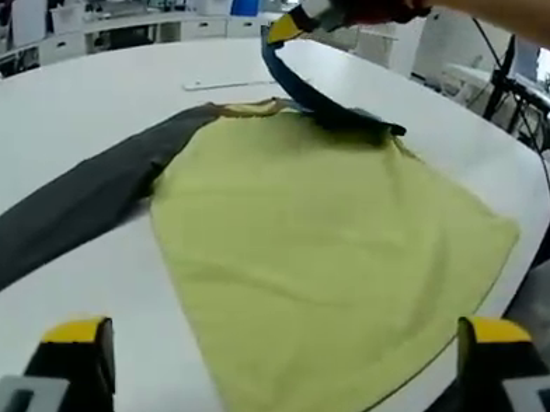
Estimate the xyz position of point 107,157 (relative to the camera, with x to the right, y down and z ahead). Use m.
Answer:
(-0.202, -0.057, 0.312)

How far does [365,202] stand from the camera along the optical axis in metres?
0.30

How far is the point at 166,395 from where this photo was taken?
13.9cm

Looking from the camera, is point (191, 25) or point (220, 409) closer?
point (220, 409)

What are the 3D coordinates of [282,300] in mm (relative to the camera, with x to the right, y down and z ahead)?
(5, 67, 201)

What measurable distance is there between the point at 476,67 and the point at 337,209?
10.954ft

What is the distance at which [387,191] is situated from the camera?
320 mm

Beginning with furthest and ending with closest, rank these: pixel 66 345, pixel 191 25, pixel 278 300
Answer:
pixel 191 25, pixel 278 300, pixel 66 345

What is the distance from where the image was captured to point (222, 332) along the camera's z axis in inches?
6.99

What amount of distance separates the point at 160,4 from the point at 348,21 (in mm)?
5678

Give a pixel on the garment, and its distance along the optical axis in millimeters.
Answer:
[319,254], 239 millimeters

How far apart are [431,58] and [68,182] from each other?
5.13 metres

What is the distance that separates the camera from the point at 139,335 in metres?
0.17

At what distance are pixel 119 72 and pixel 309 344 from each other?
741mm

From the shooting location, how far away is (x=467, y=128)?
1.837 feet

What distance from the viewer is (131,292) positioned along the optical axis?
193mm

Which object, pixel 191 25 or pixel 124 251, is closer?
pixel 124 251

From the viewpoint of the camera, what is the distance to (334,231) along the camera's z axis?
0.856ft
